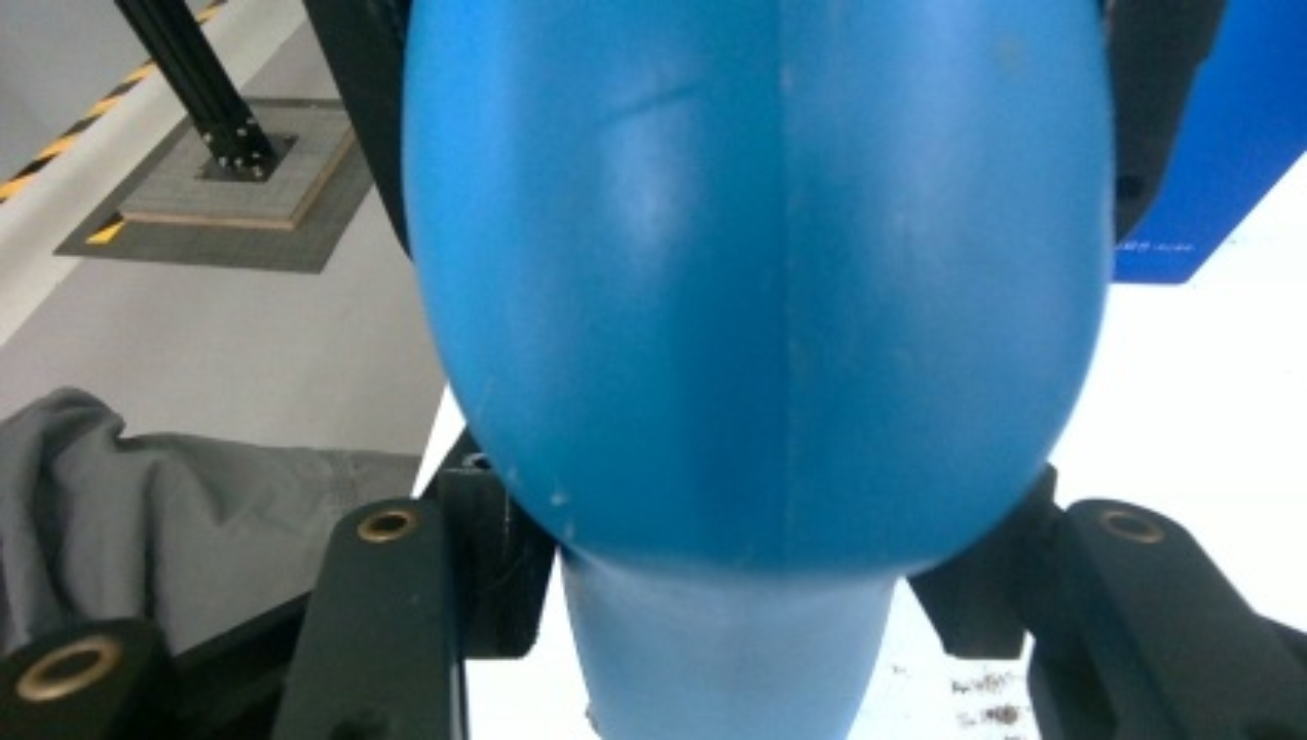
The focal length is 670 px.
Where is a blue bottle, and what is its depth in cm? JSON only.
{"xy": [759, 205], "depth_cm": 4.5}
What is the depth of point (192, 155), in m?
1.616
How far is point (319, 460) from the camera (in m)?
0.435
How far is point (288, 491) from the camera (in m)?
0.405
